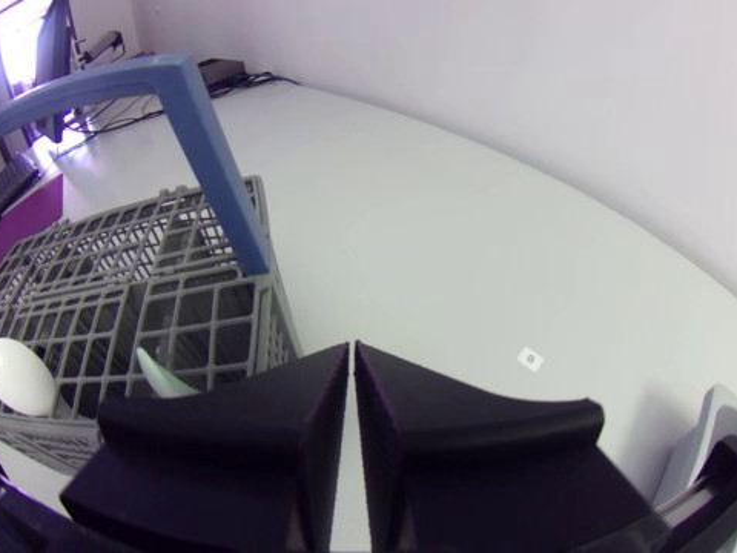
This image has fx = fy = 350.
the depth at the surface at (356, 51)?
roughly 0.526 m
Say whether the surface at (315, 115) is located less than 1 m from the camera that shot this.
yes
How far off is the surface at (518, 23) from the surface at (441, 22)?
roughly 0.118 m
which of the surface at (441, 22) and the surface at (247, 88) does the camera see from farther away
the surface at (247, 88)
